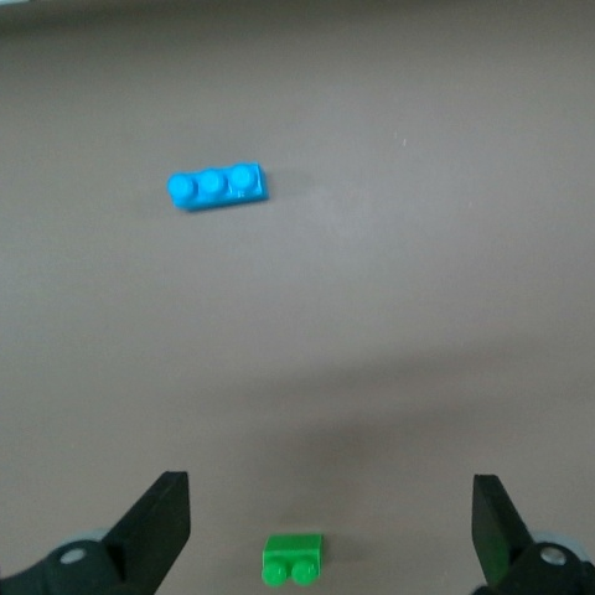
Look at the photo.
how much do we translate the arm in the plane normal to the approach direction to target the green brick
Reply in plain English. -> Pointing the fingers straight at the green brick calls for a shift of 68 mm to the left and 245 mm down.
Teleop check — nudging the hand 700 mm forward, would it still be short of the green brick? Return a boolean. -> false
